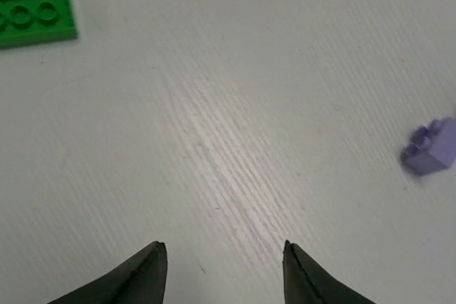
**Question:** Going left to right through the image, is the lavender lego near (435, 146) the first of the green lego near (23, 15) and the lavender lego near (435, 146) you would count? Return JSON.
**Answer:** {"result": "no"}

**Question:** Moving from the green lego near (23, 15) to the lavender lego near (435, 146), does the horizontal pixel coordinate increase? Return JSON.
**Answer:** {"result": "yes"}

